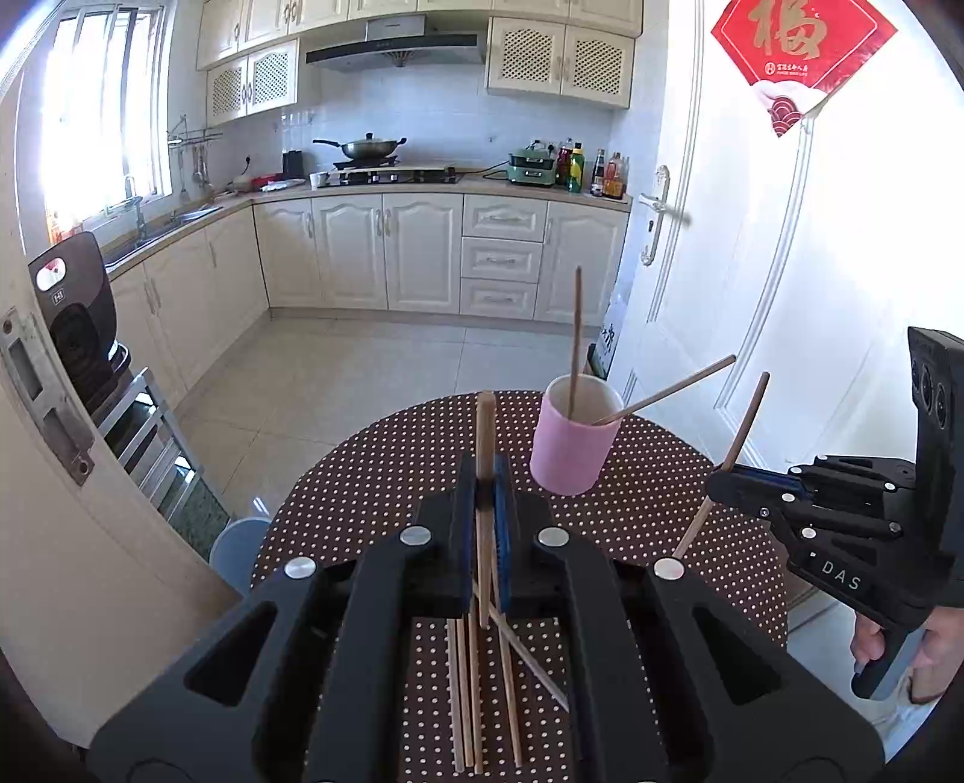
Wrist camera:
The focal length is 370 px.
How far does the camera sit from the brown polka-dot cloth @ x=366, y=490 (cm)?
37.2 cm
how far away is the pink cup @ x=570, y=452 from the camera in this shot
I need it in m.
0.343 m
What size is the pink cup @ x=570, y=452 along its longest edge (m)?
0.130 m
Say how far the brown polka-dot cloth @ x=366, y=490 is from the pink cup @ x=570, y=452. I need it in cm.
21.6 cm
